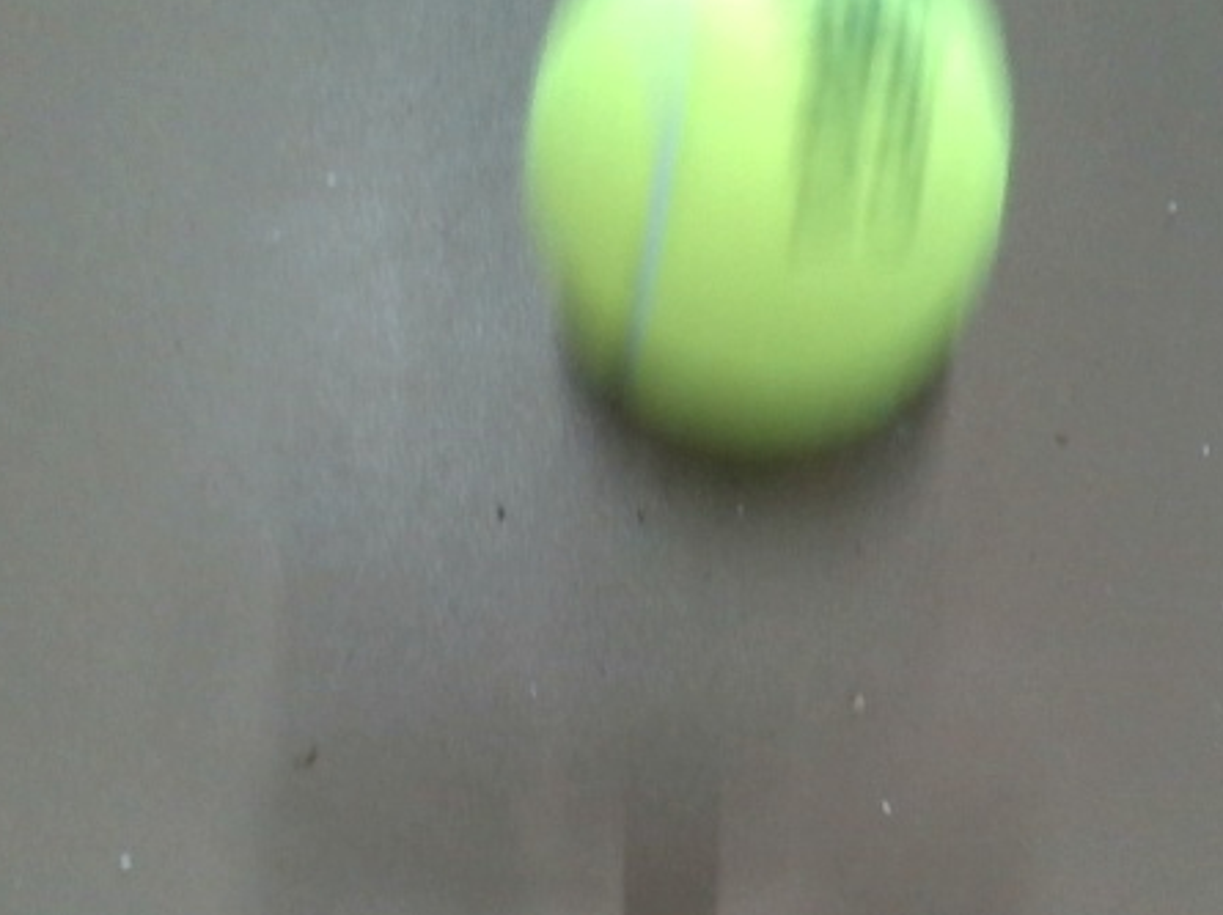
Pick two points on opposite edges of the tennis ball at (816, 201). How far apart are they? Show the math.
Physical size ~ 7.2 cm
Edge pixels: (529, 201), (1004, 201)
Size in the image = 1004 - 529 = 475 px
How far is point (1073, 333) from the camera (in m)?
0.197
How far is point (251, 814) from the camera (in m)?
0.172
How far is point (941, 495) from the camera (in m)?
0.191
